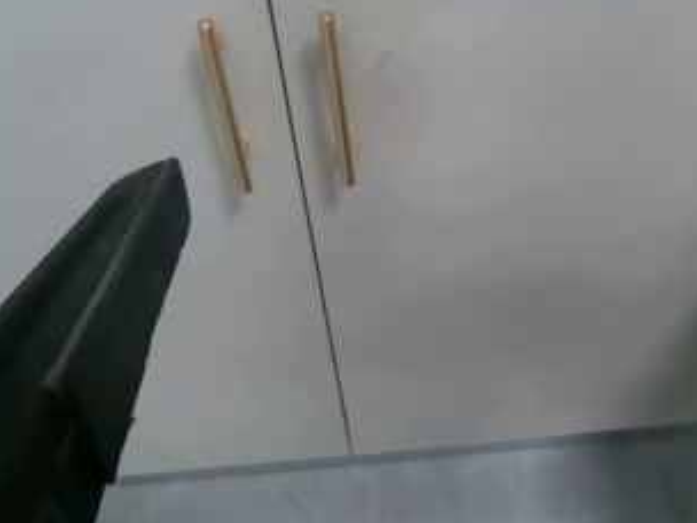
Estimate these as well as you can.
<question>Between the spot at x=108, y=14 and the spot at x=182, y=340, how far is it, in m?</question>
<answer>approximately 0.342 meters</answer>
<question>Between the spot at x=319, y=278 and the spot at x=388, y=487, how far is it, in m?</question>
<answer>approximately 0.412 meters</answer>
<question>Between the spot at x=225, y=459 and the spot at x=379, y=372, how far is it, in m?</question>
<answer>approximately 0.233 meters</answer>
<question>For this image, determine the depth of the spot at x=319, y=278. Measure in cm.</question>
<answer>approximately 69.3 centimeters</answer>
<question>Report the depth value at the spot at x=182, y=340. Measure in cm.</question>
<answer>approximately 74.4 centimeters</answer>
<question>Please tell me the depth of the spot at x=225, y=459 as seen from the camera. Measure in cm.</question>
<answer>approximately 90.7 centimeters</answer>
